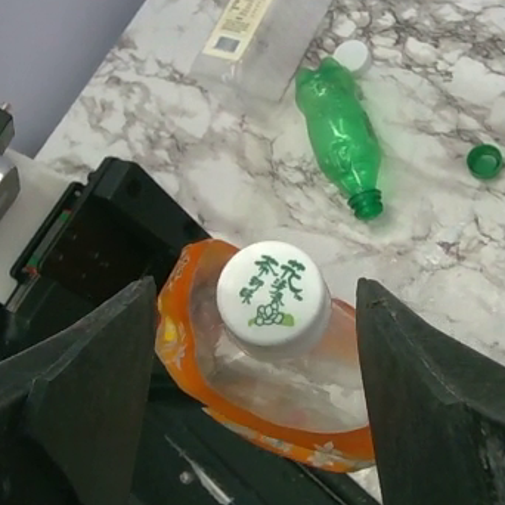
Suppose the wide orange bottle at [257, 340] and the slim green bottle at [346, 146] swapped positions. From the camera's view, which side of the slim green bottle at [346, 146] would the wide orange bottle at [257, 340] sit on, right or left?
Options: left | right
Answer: right
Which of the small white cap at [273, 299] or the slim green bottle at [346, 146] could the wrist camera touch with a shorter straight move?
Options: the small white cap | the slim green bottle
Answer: the small white cap
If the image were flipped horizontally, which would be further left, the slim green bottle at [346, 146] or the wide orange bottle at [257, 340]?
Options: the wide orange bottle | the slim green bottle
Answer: the slim green bottle
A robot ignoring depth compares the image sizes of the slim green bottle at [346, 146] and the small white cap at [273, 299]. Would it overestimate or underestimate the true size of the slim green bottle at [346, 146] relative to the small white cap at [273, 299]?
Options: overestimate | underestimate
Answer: underestimate
